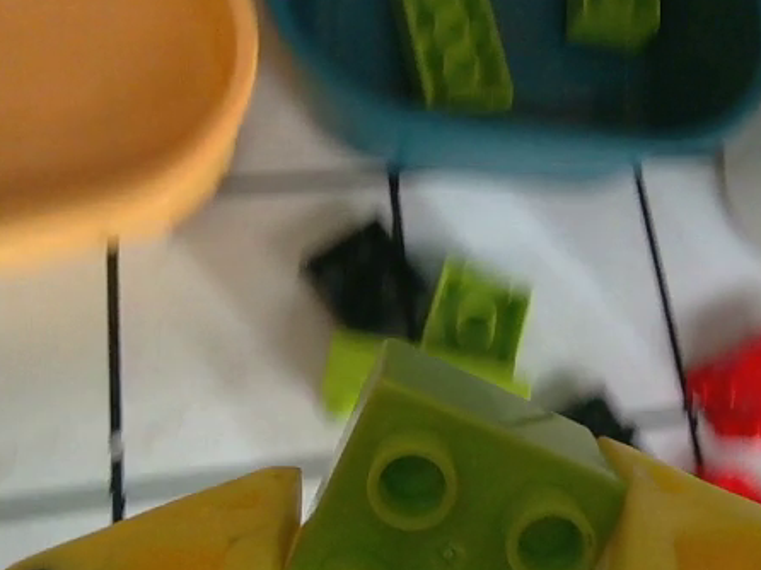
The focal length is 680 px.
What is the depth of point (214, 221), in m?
0.237
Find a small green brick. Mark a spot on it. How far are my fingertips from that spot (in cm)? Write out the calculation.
Where the fingertips would meet: at (421, 497), depth ≈ 9.4 cm
Small green brick: at (446, 16), depth ≈ 24.7 cm
Ahead = object depth − fingertip depth = 24.7 − 9.4 = 15.3 cm
Right of the fingertips ≈ 1.1 cm
Down from the fingertips ≈ -12.0 cm
Total distance = √(ahead² + right² + down²) = √(15.3² + 1.1² + (-12.0)²) = 19.5 cm
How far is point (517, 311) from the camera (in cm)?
22.4
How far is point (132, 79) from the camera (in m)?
0.242
